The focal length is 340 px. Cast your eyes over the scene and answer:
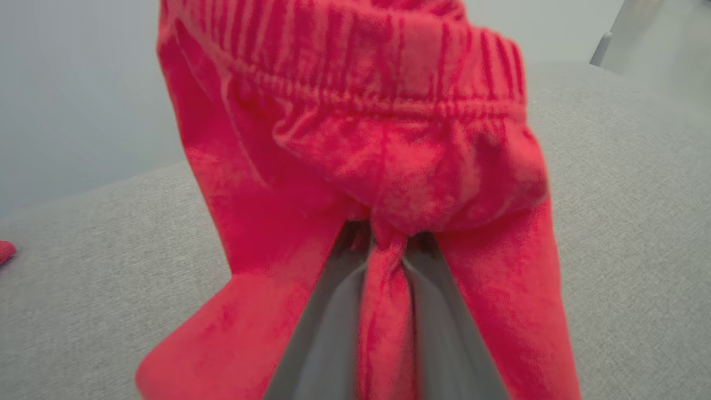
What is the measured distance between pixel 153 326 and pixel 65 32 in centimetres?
50.2

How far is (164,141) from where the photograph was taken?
66.3 centimetres

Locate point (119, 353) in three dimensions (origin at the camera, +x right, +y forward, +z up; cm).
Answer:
(-15.2, 22.3, -9.9)

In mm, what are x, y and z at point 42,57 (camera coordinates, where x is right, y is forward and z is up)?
(-460, 493, 209)

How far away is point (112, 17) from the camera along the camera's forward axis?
502 millimetres

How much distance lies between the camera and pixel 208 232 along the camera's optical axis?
29.0cm

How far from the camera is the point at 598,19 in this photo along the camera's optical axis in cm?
95.2

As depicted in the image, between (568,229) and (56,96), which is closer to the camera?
(568,229)

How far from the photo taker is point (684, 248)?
283mm

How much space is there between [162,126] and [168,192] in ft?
1.26

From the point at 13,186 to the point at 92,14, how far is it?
0.34 meters

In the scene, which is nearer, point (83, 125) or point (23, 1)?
point (23, 1)

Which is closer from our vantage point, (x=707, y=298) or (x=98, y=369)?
(x=98, y=369)

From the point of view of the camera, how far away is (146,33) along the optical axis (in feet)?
1.76

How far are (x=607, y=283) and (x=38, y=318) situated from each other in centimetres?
42.3

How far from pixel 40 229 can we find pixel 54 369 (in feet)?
0.49

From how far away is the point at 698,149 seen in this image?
0.39m

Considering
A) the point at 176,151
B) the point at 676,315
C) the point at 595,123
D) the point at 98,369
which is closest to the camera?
the point at 98,369

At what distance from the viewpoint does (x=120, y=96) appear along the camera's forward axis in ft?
1.90

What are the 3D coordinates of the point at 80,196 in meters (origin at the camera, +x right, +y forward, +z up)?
(-0.270, 0.340, 0.004)

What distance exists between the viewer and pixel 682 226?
0.30 meters

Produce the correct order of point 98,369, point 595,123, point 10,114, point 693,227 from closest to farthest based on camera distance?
point 98,369, point 693,227, point 595,123, point 10,114

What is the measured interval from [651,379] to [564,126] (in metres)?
0.30
